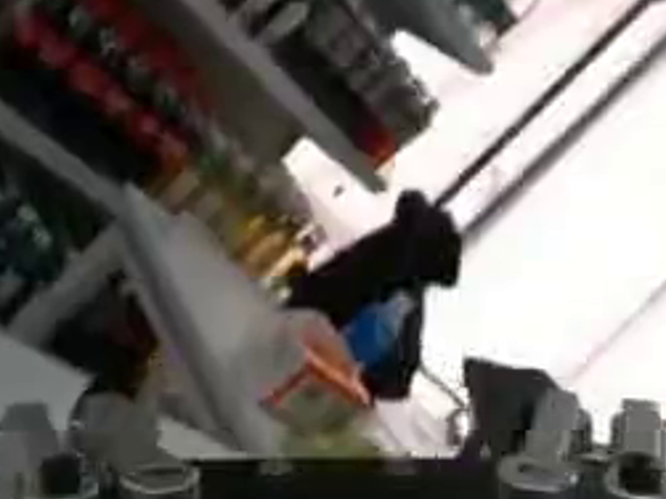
Which one's further back, the point at x=78, y=330 or the point at x=197, y=274? Reply in plain English.
Looks like the point at x=78, y=330.

From this vantage point, how far off is the point at x=569, y=301, in feet? Roughly is fine. Reply in plain English.
Its depth is about 11 feet.

From where the camera stands, is the point at x=521, y=309 or the point at x=139, y=157 closer? Reply in plain English.
Pretty sure it's the point at x=139, y=157.

